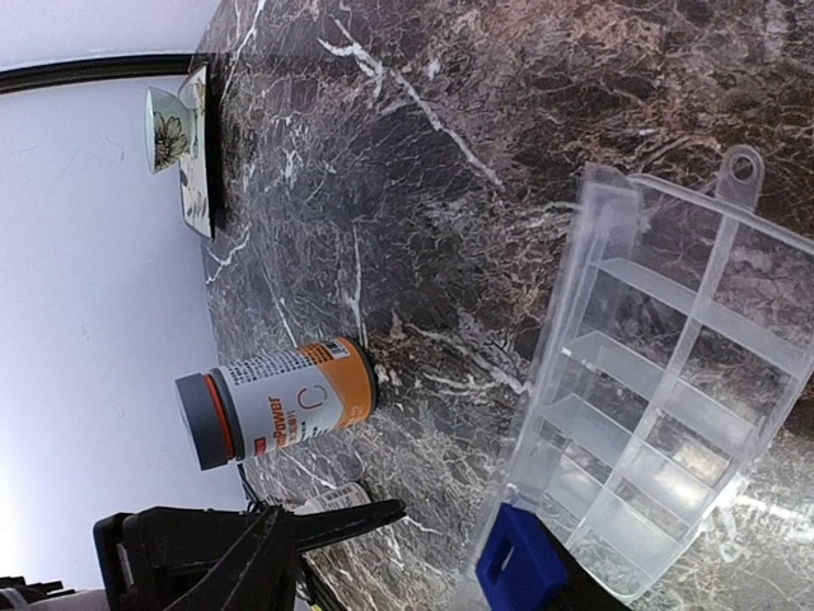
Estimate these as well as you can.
Looking from the camera, where would a wedge on the grey cap at (196, 401) stop it from drifting sideways into the blue latch, left or right?
=> right
If the blue latch and the grey cap at (196, 401) were slid sideways until both sat on one line of sight from the camera, which would be hidden behind the other, the grey cap at (196, 401) or the blue latch?
=> the grey cap
If we keep only the pixel columns to the left of the grey cap at (196, 401)'s center, is the blue latch's center kept?
=> no
Using a camera frame where z increases straight out from the lens, is the z value of the blue latch larger than that of the grey cap at (196, 401)?
=> no
